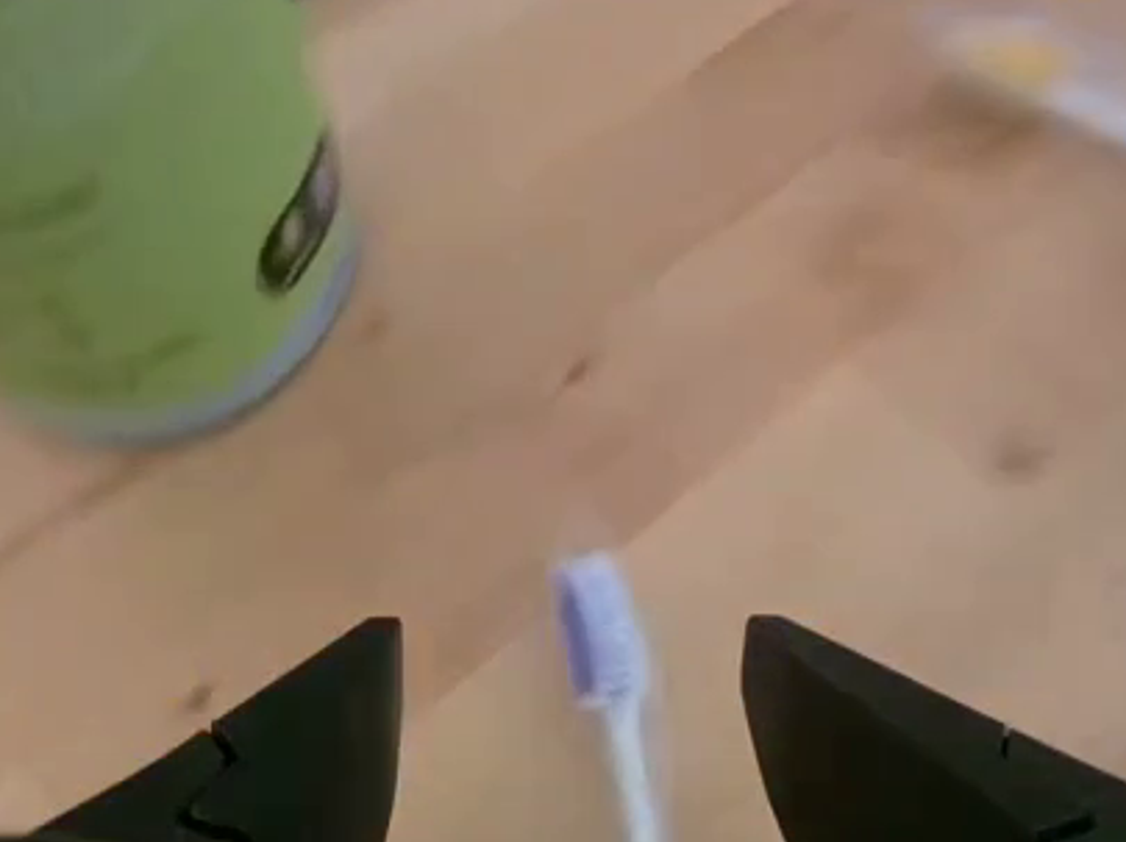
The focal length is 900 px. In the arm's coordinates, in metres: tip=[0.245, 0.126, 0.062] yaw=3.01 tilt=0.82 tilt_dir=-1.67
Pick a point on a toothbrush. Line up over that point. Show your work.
Toothbrush: pixel (604, 643)
Where the gripper would land: (550, 755)
Error right in the picture ≈ 0.010 m
Error up in the picture ≈ 0.021 m
Picture right, in the arm's axes = (cos(yaw), sin(yaw)) = (cos(3.01), sin(3.01)) = (-0.991, 0.131)
Picture up, in the arm's axes = (-sin(yaw), cos(yaw)) = (-0.131, -0.991)
Move = error right · picture right + error up · picture up = 0.010 · (-0.991, 0.131) + 0.021 · (-0.131, -0.991) = (-0.013, -0.020) m
New position = tip + move = (0.245, 0.126) + (-0.013, -0.020) = (0.232, 0.106) m
Distance to move = √((-0.013)² + (-0.020)²) = 0.024 m
Lined up before moving (within 0.02 m)? 0.024 ≥ 0.02, so no
